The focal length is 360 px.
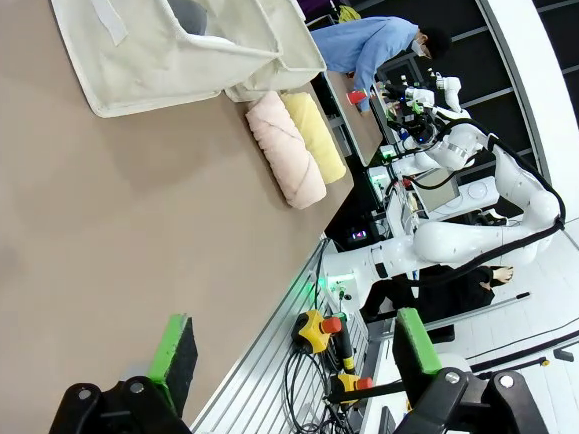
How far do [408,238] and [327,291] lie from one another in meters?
0.276

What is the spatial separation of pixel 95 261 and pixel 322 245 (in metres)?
0.886

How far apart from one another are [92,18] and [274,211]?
423 millimetres

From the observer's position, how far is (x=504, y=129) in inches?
146.39

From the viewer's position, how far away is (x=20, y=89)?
0.256m

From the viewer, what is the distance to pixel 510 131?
145.29 inches

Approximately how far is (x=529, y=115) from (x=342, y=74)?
260.8cm

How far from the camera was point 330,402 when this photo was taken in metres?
0.789

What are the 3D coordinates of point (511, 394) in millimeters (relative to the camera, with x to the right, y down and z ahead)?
(65, 52, 83)

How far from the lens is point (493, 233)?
848 millimetres

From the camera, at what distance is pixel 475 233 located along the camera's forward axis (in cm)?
86.2

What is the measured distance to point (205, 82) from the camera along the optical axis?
0.429m

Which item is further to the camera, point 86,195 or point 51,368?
point 86,195

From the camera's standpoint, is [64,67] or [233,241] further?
[233,241]

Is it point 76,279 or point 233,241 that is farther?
point 233,241

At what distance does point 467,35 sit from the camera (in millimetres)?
3483

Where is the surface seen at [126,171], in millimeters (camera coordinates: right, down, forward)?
(-174, -49, 359)

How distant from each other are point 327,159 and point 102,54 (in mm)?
555

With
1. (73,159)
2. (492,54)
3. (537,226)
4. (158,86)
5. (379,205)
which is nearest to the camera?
(73,159)

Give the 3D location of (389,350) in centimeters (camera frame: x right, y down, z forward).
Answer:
(37.2, 49.5, 125.2)

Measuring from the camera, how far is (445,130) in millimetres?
1121

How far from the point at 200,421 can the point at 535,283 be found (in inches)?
133.87

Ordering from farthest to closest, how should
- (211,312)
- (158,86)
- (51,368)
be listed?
(211,312) > (158,86) > (51,368)
